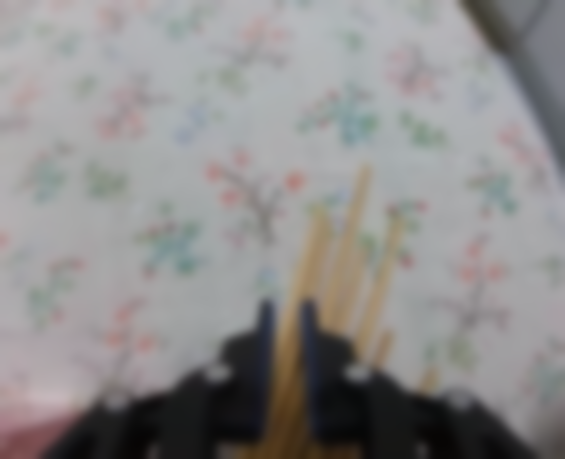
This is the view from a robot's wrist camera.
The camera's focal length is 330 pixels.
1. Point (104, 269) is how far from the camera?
163 mm.
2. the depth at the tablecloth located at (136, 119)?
187 mm.
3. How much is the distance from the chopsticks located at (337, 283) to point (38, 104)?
256 mm.
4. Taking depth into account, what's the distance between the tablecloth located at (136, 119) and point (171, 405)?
180 mm.
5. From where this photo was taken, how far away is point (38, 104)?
190 mm.
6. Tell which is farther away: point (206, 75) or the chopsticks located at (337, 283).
Point (206, 75).
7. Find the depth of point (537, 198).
178 mm.
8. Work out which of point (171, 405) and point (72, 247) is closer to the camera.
Point (171, 405).
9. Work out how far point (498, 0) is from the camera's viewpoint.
573 mm.
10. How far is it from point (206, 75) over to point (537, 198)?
245 mm.
